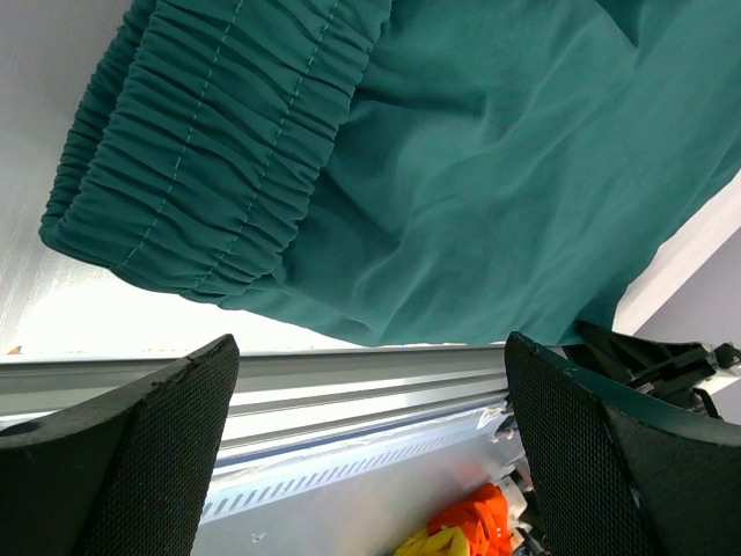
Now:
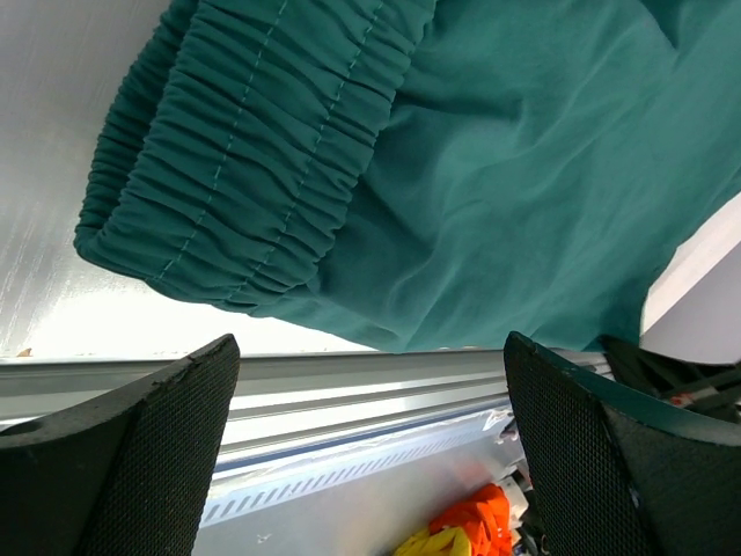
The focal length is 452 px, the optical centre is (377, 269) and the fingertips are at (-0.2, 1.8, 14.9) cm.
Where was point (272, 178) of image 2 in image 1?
[232, 169]
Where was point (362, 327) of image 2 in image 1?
[336, 320]
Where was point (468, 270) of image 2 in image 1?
[443, 265]
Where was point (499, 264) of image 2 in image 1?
[475, 260]
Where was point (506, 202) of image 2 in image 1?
[481, 198]
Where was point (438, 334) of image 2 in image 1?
[413, 328]
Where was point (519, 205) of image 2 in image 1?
[494, 202]
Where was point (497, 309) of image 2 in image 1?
[475, 305]
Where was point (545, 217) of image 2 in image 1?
[521, 213]
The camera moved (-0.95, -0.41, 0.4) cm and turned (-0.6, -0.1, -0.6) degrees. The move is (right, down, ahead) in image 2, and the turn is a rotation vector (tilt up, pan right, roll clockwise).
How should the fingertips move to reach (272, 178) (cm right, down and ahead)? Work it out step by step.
In image 1: (232, 169)
Lens distortion: small
With the camera's turn undone = (232, 169) rotated by (0.6, 0.1, 0.6) degrees = (234, 163)
Parallax in x = 234 - 272 = -38 px
Pixels from centre = 234 - 377 = -143 px
Depth = (focal length * move right - pixels from centre * move ahead) / parallax = (452 * (-0.95) - (-143) * 0.4) / (-38) = (-429.4 - (-57.2)) / (-38) = -372.2 / (-38) = 9.8 cm
Right of the camera = (x - centre x) * depth / focal length = (272 - 377) * 9.8 / 452 = -2.3 cm
Down from the camera = (y - centre y) * depth / focal length = (178 - 269) * 9.8 / 452 = -2.0 cm
Offset = (right, down, depth) - fingertips = (-2.3, -2.0, 9.8) - (-0.2, 1.8, 14.9) = (-2.1, -3.8, -5.1) cm
Between the fingers? no
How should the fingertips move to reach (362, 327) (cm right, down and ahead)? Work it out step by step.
In image 1: (336, 320)
Lens distortion: small
With the camera's turn undone = (336, 320) rotated by (0.6, 0.1, 0.6) degrees = (336, 315)
Parallax in x = 336 - 362 = -26 px
Pixels from centre = 336 - 377 = -41 px
Depth = (focal length * move right - pixels from centre * move ahead) / parallax = (452 * (-0.95) - (-41) * 0.4) / (-26) = (-429.4 - (-16.4)) / (-26) = -413 / (-26) = 15.9 cm
Right of the camera = (x - centre x) * depth / focal length = (362 - 377) * 15.9 / 452 = -0.5 cm
Down from the camera = (y - centre y) * depth / focal length = (327 - 269) * 15.9 / 452 = 2.0 cm
Offset = (right, down, depth) - fingertips = (-0.5, 2.0, 15.9) - (-0.2, 1.8, 14.9) = (-0.3, 0.2, 1.0) cm
Between the fingers? yes
